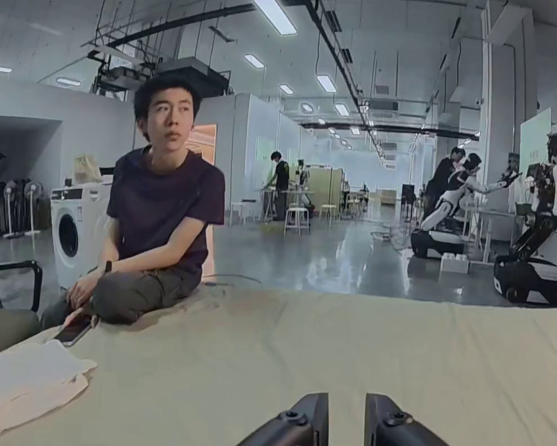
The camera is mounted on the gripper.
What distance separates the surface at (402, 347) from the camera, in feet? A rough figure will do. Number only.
2

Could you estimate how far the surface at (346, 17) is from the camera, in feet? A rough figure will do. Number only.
20

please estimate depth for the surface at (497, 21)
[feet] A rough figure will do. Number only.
10

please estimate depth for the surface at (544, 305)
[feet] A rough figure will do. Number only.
6

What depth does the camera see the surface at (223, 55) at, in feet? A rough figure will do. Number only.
23

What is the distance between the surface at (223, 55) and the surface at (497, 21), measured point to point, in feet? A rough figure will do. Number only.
19

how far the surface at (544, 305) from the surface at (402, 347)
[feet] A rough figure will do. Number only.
8

